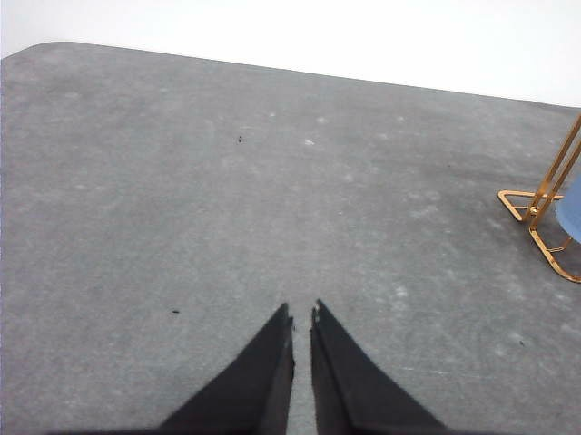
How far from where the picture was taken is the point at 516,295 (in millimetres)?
306

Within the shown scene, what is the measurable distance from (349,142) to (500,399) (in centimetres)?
32.4

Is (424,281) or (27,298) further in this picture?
(424,281)

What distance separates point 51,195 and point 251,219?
160 millimetres

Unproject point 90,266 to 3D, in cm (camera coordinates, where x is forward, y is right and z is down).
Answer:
(27.4, -14.0, 3.3)

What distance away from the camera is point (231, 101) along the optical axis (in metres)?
0.547

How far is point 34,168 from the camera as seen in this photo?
0.361 metres

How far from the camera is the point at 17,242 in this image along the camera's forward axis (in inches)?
11.20

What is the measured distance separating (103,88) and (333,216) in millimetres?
367

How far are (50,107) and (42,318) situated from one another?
0.319 metres

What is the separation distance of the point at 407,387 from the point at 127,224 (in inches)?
8.96

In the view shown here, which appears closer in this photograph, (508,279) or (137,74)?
(508,279)

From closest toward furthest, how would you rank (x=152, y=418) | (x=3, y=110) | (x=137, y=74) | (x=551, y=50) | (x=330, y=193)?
(x=152, y=418) → (x=330, y=193) → (x=3, y=110) → (x=137, y=74) → (x=551, y=50)

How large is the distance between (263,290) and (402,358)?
3.84 inches

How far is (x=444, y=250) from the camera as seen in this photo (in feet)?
1.115

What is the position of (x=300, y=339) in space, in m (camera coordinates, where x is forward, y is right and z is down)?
(0.248, -0.001, 0.074)

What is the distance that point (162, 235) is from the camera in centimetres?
31.0

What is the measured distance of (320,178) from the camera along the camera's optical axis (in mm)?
410

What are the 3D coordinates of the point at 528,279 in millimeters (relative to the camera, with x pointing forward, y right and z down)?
(323, 176, 49)

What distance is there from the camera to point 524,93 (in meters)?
0.708

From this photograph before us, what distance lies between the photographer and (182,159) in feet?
1.330

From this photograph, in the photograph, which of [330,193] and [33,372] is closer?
[33,372]

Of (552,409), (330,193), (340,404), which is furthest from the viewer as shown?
(330,193)
